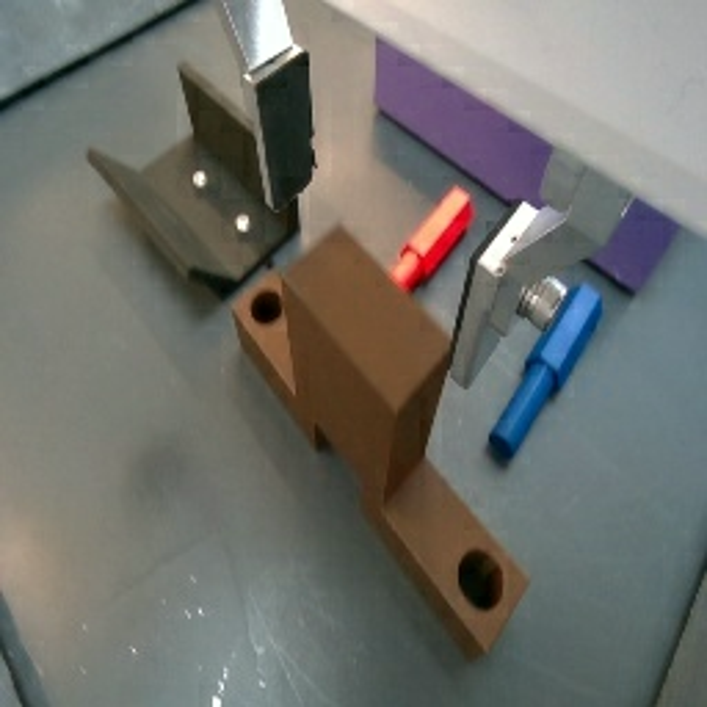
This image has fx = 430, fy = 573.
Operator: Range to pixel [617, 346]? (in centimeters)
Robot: Estimated at 26.6 cm.
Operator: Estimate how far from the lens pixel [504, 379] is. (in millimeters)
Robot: 257 mm from the camera.
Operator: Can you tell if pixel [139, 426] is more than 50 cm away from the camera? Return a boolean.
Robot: False
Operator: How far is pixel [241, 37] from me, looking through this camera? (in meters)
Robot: It's 0.127 m away.
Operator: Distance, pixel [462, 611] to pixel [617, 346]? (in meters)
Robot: ~0.172 m
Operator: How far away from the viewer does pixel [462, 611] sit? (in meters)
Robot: Close to 0.176 m.
